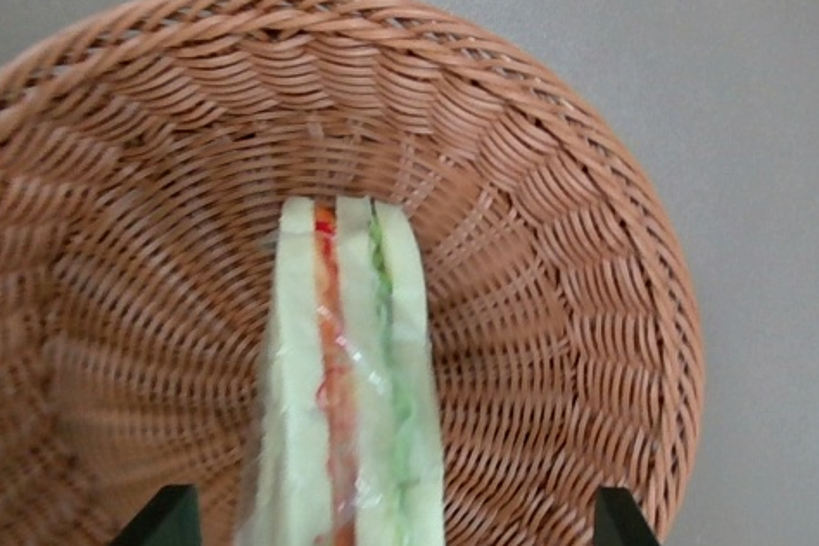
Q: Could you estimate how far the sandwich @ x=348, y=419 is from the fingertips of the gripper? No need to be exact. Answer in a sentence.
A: Measured at the fingertips, my distance to the sandwich @ x=348, y=419 is 4 centimetres.
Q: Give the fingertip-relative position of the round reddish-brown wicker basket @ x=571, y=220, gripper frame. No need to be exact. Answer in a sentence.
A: In the end effector's own frame, reaching the round reddish-brown wicker basket @ x=571, y=220 takes a move of 6 centimetres to the right, 6 centimetres up and 10 centimetres forward.
